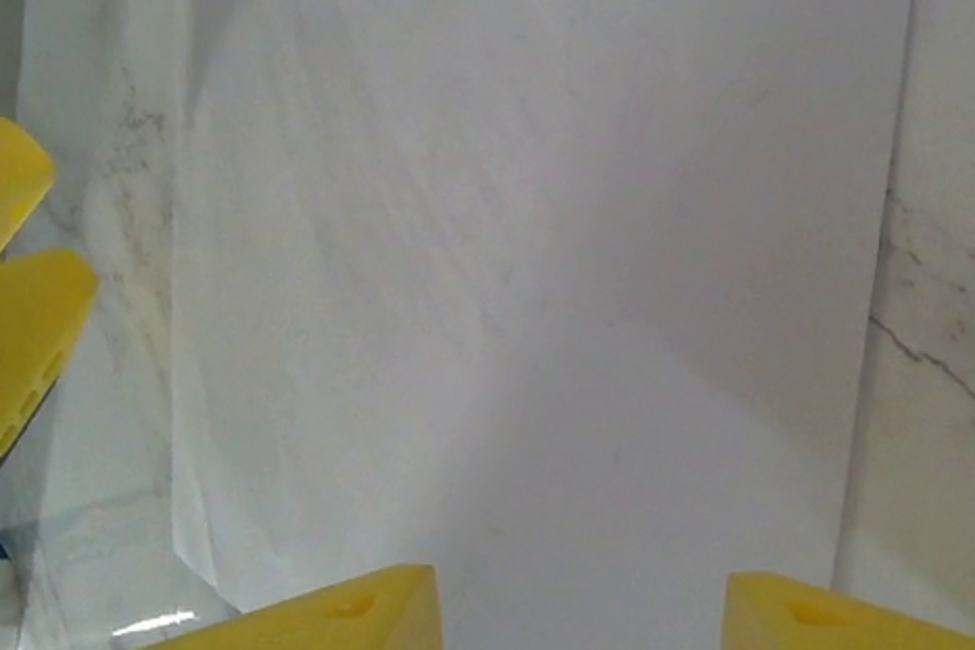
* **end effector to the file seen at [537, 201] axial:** 6.4 centimeters.
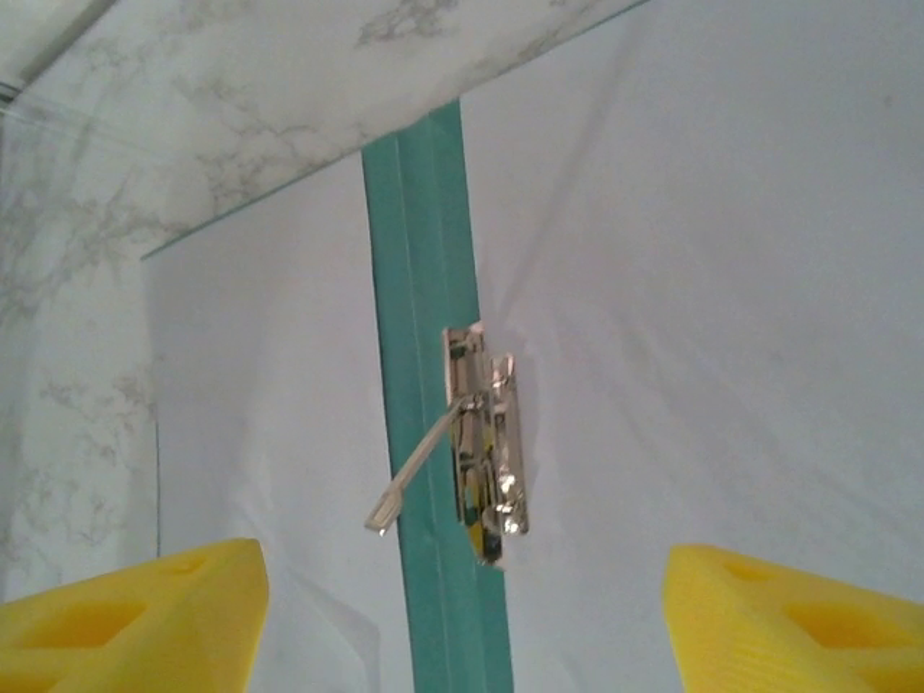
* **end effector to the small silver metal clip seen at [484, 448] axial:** 12.0 centimeters.
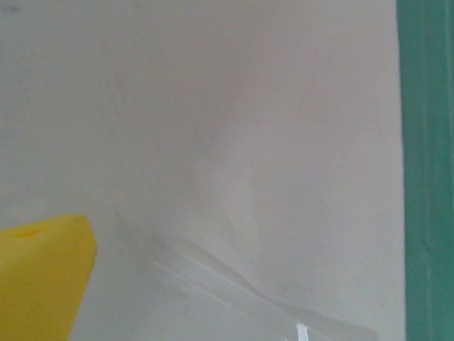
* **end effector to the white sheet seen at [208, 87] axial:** 9.8 centimeters.
